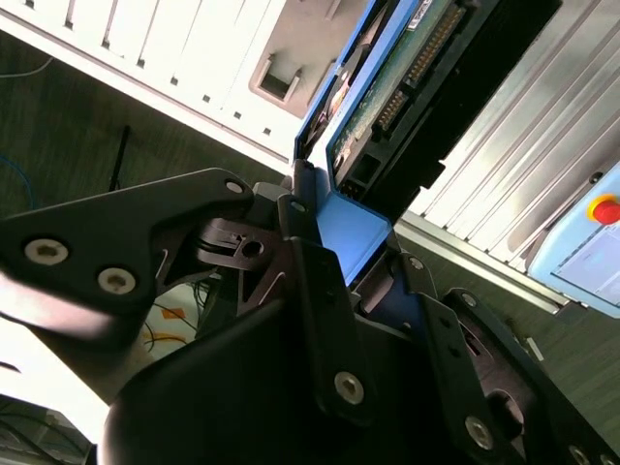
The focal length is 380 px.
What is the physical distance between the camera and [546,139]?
18.64 inches

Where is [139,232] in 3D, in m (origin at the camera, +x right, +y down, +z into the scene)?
(-0.035, 0.001, 0.079)

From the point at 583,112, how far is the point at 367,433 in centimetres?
53.4

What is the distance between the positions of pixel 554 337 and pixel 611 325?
25.5 cm

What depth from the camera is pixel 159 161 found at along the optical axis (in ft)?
4.46

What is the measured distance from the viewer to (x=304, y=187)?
0.461ft

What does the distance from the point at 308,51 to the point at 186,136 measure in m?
1.00

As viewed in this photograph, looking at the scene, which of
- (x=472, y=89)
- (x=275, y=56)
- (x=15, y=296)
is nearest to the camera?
(x=15, y=296)

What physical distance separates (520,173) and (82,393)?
0.54m

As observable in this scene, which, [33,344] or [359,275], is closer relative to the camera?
[33,344]

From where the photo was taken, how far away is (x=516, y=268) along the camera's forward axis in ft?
1.88

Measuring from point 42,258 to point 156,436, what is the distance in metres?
0.04

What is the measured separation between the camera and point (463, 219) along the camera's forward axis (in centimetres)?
53.1

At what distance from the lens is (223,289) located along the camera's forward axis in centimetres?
123.2

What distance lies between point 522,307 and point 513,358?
1.85m

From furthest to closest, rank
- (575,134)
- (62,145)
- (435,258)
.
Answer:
(435,258) > (62,145) > (575,134)

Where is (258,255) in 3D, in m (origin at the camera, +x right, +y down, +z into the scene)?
(-0.015, 0.007, 0.115)

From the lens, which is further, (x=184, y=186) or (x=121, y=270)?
(x=184, y=186)

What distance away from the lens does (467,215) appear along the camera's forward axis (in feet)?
1.73

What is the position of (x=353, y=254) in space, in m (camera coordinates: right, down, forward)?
(0.016, 0.009, 0.139)

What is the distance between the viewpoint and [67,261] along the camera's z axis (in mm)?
67

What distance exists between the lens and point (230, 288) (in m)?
1.24
